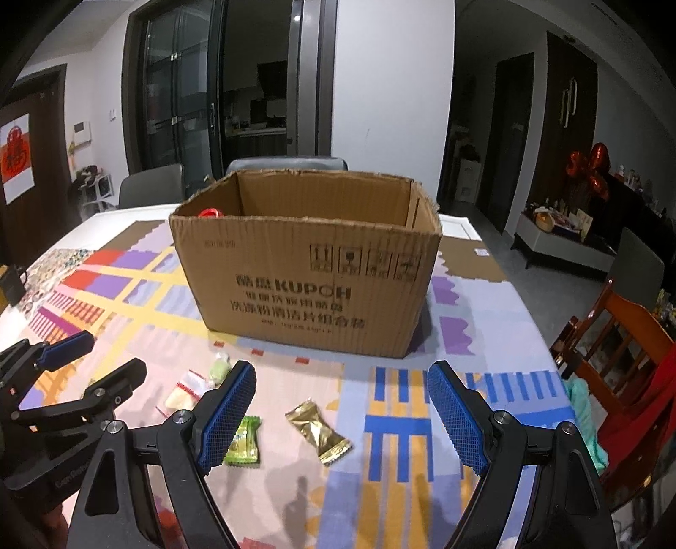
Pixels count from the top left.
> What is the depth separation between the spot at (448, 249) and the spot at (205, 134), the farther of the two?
It's 821 mm farther away.
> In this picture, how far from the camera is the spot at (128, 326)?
It's about 274 mm away.
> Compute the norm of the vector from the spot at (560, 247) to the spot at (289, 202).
My estimate is 2363 mm.
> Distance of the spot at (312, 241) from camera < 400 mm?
yes
